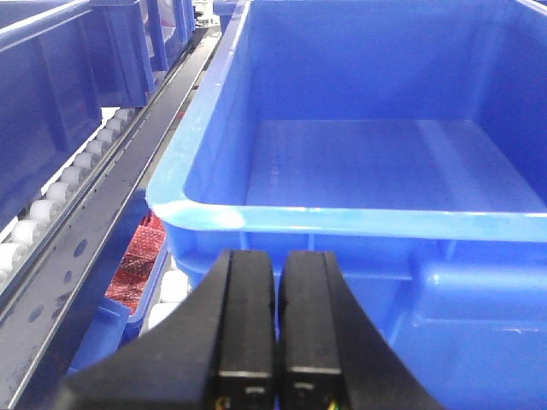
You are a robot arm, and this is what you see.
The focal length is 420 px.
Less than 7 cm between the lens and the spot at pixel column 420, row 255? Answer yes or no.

No

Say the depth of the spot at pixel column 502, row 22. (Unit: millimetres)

The distance from the camera to the spot at pixel column 502, row 22 is 492 mm.

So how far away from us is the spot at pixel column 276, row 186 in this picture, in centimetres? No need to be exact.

The z-distance from the camera to the spot at pixel column 276, row 186 is 47 cm.

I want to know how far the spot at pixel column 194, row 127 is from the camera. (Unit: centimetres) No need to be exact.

Looking through the camera, the spot at pixel column 194, row 127 is about 22 cm away.

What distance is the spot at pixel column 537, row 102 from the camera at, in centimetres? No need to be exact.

The camera is separated from the spot at pixel column 537, row 102 by 45 cm.

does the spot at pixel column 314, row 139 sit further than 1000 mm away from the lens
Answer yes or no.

No

